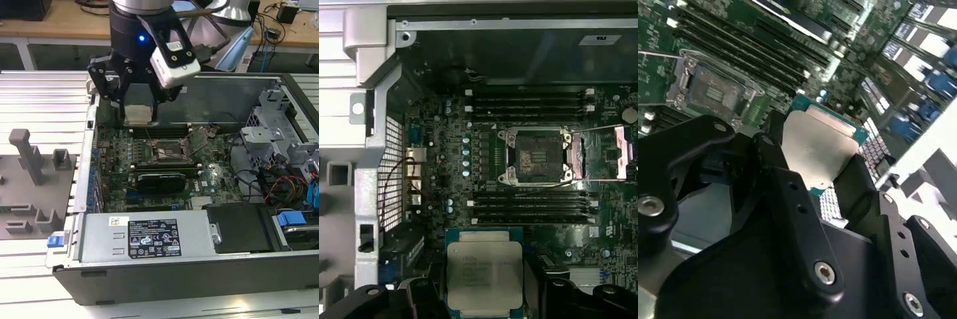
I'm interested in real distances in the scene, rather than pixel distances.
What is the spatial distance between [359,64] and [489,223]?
0.742 ft

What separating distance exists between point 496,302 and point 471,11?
191 mm

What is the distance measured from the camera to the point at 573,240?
1.083 feet

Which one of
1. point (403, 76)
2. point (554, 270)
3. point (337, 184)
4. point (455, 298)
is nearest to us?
point (455, 298)

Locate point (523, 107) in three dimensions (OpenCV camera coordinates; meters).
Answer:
(0.057, -0.065, 0.337)

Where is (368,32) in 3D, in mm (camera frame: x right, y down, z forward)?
(-81, -92, 188)

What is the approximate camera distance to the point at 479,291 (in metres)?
0.14

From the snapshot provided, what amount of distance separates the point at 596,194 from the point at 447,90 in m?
0.23

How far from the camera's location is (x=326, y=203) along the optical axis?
343 millimetres

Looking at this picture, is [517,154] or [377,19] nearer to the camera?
[377,19]

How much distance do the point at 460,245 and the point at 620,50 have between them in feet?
0.76

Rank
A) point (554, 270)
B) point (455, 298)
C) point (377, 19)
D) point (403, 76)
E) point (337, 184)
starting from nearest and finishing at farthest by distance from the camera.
point (455, 298) < point (377, 19) < point (403, 76) < point (554, 270) < point (337, 184)

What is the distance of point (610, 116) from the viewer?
339 mm

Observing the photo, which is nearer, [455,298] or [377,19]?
[455,298]

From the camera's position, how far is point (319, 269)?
0.33 meters

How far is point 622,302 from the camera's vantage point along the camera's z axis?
95 millimetres

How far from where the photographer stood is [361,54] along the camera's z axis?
0.19m

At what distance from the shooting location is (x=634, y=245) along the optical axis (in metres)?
0.33

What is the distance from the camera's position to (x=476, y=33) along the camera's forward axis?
0.646 feet

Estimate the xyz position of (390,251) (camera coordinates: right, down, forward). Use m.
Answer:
(-0.075, 0.079, 0.221)

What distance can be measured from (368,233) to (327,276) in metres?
0.23

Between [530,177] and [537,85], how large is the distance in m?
0.12

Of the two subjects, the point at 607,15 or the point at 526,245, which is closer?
the point at 607,15
